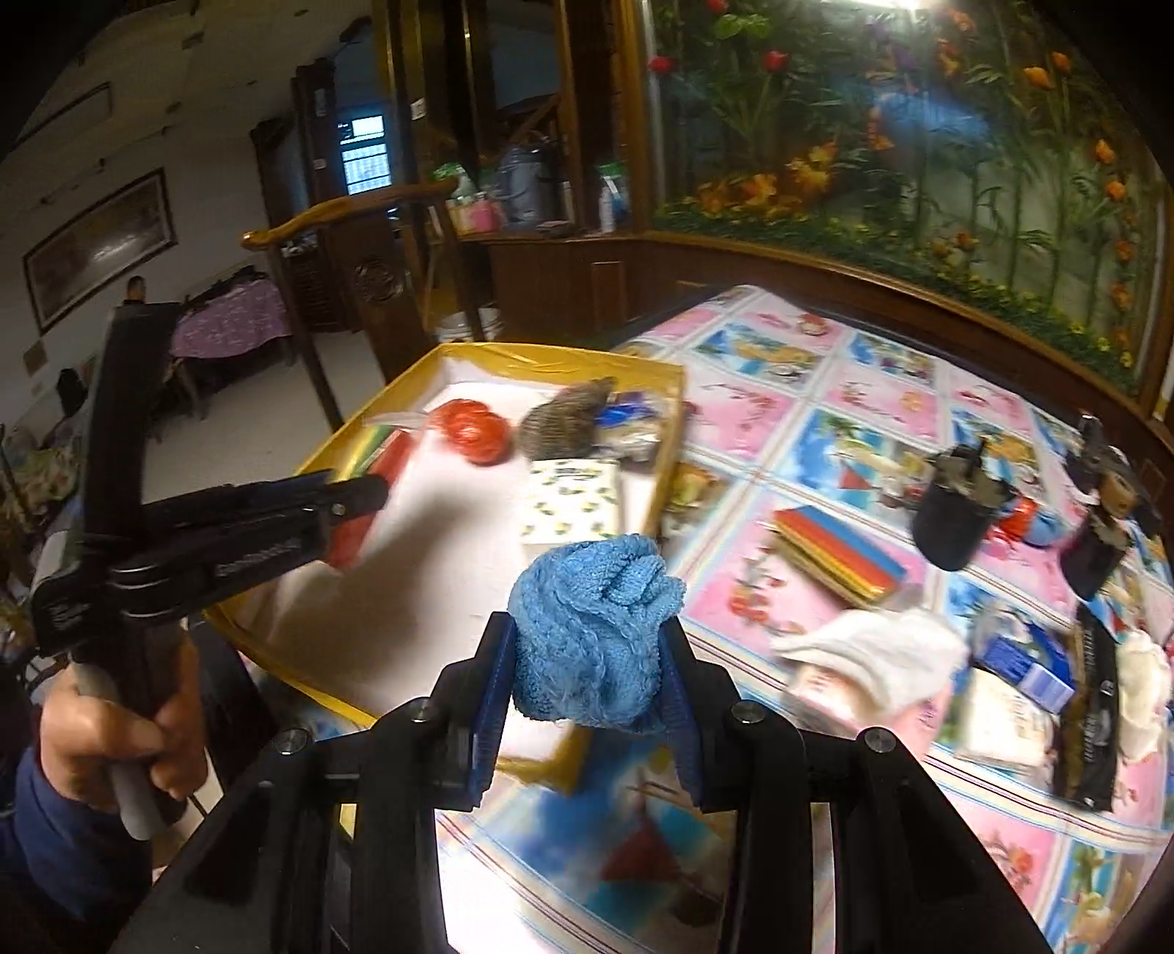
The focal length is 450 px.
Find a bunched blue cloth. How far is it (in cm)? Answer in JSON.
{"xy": [595, 632], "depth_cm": 10.1}
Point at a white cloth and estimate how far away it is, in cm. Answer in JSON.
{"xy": [874, 654], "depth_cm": 15.1}
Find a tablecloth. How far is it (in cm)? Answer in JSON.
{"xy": [830, 397], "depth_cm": 39.4}
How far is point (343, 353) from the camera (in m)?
2.847
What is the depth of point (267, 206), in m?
3.007
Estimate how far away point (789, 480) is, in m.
0.307
